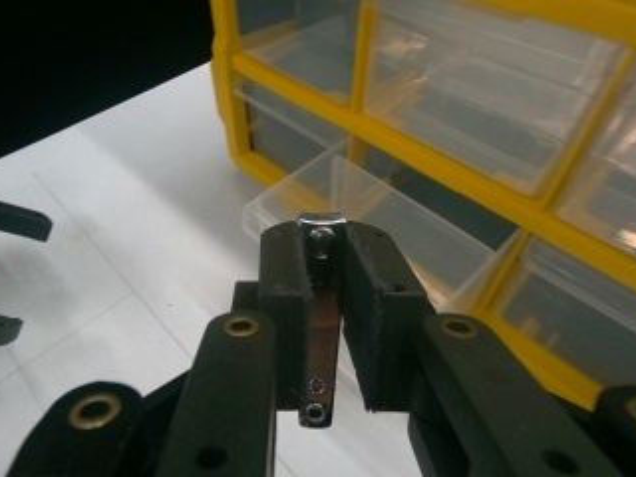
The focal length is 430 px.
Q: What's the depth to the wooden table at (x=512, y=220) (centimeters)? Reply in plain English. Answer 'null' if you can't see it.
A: null
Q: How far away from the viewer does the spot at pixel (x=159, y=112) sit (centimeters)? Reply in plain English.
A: By my estimate, the spot at pixel (x=159, y=112) is 48 centimeters from the camera.
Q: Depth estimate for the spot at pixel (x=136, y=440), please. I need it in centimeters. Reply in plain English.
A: Seen from the camera, the spot at pixel (x=136, y=440) lies at a depth of 5 centimeters.
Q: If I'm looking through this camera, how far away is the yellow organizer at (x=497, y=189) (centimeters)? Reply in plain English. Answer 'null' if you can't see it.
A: The image puts the yellow organizer at (x=497, y=189) at a depth of 23 centimeters.
